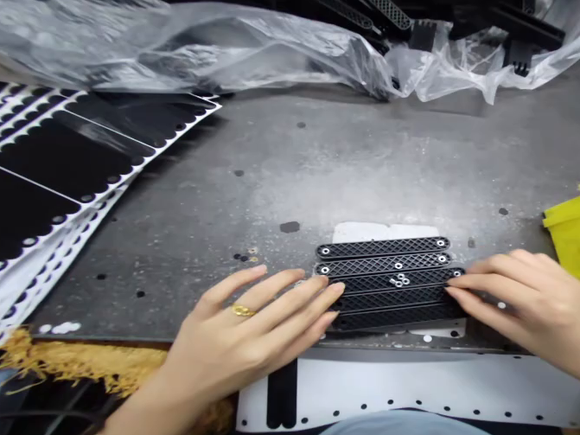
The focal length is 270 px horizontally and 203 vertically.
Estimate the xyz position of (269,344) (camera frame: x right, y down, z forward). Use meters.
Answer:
(-0.013, 0.114, 0.195)

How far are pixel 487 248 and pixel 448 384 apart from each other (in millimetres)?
220

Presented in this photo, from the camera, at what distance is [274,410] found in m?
0.312

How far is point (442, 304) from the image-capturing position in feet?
0.727

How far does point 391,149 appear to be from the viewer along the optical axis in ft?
1.114

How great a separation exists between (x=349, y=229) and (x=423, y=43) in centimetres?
38.3

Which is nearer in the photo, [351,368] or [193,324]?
[193,324]

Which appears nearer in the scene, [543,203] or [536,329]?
[536,329]

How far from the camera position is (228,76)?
0.393m

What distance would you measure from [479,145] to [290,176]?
0.255 meters

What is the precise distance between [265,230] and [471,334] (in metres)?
0.265

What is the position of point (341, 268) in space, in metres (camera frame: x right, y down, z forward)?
(0.049, 0.064, 0.259)

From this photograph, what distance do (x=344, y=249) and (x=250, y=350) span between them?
130 millimetres

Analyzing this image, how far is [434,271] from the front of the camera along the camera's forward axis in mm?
236

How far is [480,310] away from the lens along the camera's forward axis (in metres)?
0.179

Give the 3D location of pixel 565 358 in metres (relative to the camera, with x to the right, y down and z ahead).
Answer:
(0.173, 0.121, 0.127)

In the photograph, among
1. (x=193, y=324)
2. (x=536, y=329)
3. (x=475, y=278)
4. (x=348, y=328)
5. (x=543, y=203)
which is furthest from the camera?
(x=543, y=203)

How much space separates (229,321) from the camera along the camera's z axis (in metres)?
0.198

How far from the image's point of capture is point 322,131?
369 millimetres

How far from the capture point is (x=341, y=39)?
0.320 metres

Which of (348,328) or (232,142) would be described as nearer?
(348,328)

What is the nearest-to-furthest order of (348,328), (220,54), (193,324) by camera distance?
(193,324), (348,328), (220,54)

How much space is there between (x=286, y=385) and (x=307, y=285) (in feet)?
0.678
